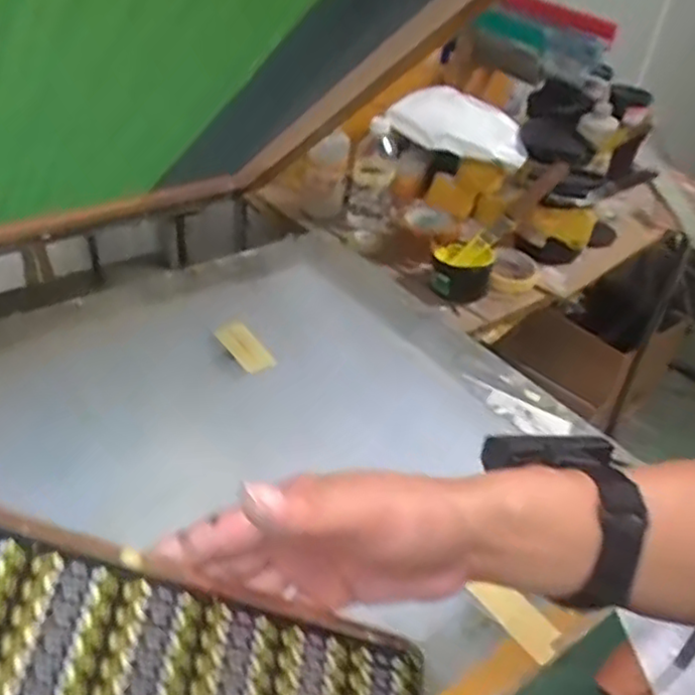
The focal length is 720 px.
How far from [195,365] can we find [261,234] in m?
0.539

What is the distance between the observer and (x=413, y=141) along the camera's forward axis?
1.241 m

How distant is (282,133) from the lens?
0.916 m

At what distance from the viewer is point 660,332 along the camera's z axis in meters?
2.371

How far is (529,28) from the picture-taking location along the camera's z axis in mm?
1355

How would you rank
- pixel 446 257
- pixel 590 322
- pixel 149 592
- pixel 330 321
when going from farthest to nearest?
pixel 590 322
pixel 446 257
pixel 330 321
pixel 149 592

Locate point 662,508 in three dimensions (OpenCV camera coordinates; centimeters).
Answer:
(15.5, 7.9, 35.3)

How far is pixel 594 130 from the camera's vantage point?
1.347 meters

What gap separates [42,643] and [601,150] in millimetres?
1355

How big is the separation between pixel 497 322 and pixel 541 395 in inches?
9.84

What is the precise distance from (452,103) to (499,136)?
0.319ft

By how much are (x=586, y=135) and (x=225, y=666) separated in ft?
4.209

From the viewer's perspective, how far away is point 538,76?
1.377 meters

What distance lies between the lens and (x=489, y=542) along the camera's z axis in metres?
0.330

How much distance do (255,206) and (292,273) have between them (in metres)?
0.311

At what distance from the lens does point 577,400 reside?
1603 millimetres

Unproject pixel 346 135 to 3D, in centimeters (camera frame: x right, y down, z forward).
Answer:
(-0.1, -33.8, 114.2)

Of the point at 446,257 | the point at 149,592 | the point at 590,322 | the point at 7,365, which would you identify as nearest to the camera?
the point at 149,592

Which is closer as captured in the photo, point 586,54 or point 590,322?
point 586,54

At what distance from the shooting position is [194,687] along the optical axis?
1.031 feet

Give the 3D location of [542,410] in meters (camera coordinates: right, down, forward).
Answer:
(0.228, 0.074, 0.839)

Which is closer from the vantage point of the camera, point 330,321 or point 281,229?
point 330,321
